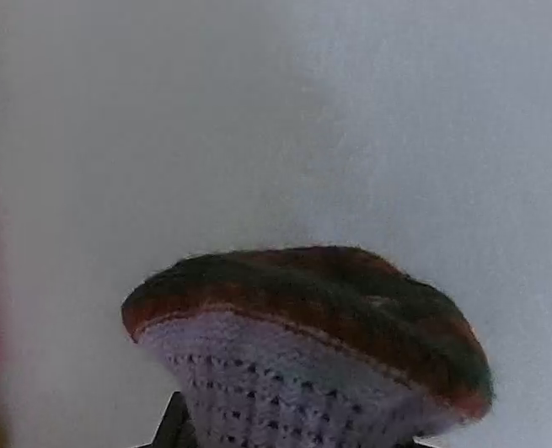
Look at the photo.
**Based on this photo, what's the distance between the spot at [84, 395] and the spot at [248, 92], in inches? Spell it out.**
four inches

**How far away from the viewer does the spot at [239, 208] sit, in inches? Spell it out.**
five inches

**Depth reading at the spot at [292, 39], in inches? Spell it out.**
five inches

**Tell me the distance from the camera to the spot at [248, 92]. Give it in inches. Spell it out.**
five inches

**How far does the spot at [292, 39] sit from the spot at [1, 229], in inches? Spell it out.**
four inches

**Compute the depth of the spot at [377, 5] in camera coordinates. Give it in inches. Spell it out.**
five inches

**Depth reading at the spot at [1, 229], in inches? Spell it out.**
five inches

